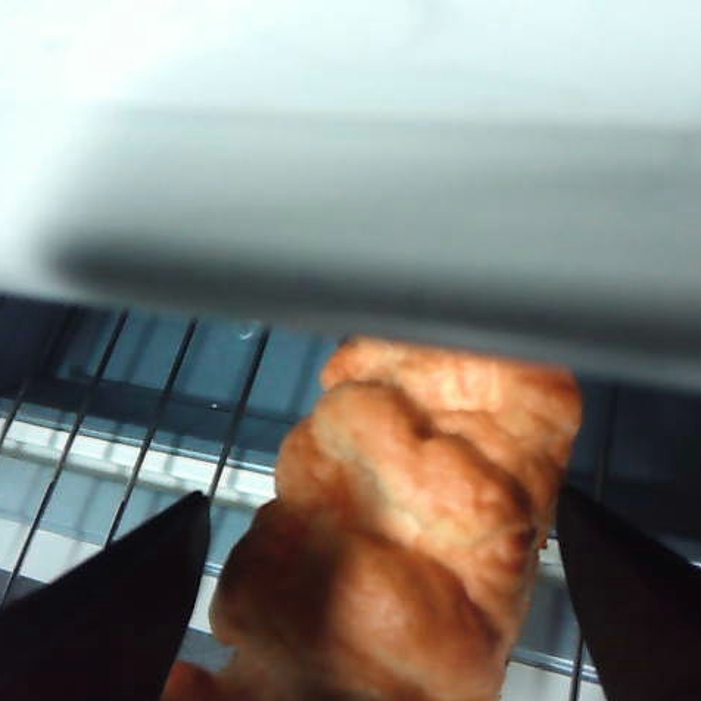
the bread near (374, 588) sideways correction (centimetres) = left: 0.2
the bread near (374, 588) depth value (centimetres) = 9.0
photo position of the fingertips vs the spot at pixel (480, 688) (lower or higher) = higher
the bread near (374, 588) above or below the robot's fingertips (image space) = below
